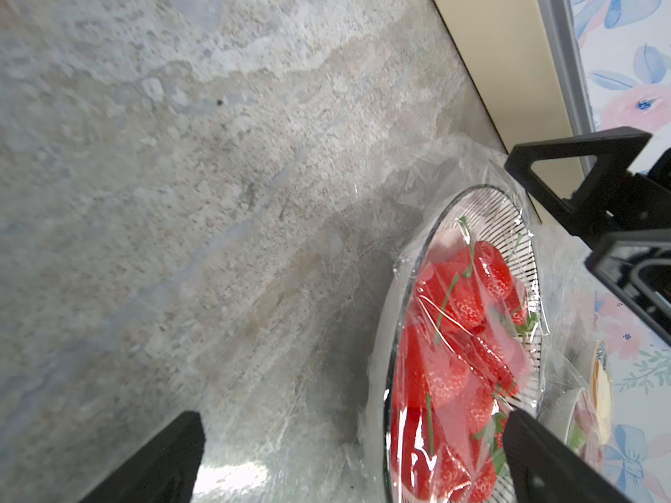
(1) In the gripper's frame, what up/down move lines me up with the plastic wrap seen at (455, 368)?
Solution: The up/down offset of the plastic wrap seen at (455, 368) from the tool axis, in the gripper's own frame, is 1.5 in down.
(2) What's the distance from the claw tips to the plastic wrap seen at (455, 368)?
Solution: The distance from the fingertips to the plastic wrap seen at (455, 368) is 3.3 in.
